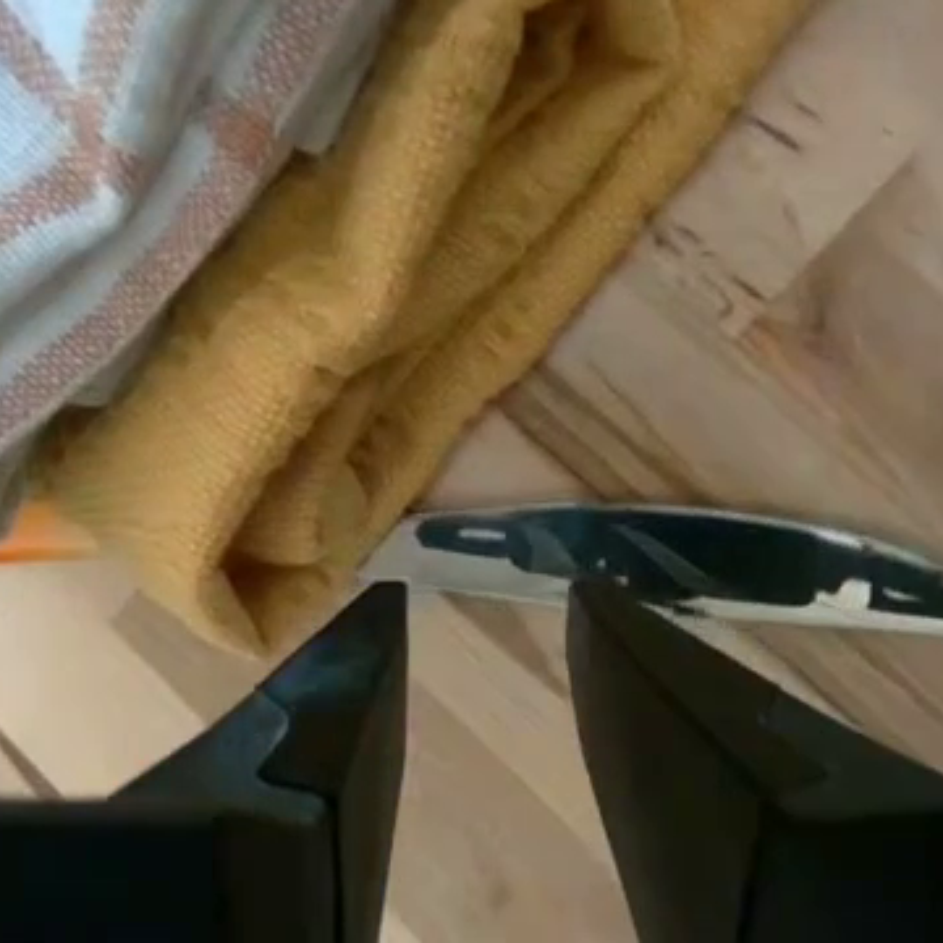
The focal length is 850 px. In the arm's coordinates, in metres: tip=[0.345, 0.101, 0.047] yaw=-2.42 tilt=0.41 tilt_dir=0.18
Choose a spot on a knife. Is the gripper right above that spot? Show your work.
Knife: at (684, 567)
Going straight down, the gripper lands at: (574, 536)
Offset right in the picture ≈ 0.020 m
Offset up in the picture ≈ -0.004 m
Picture right, in the arm's axes = (cos(yaw), sin(yaw)) = (cos(-2.42), sin(-2.42)) = (-0.751, -0.661)
Picture up, in the arm's axes = (-sin(yaw), cos(yaw)) = (0.661, -0.751)
Move = offset right · picture right + offset up · picture up = 0.020 · (-0.751, -0.661) + (-0.004) · (0.661, -0.751) = (-0.018, -0.010) m
Goal = tip + move = (0.345, 0.101) + (-0.018, -0.010) = (0.327, 0.091) m
Length of the move = √((-0.018)² + (-0.010)²) = 0.021 m
Lined up (within 0.02 m)? 0.021 ≥ 0.02, so no
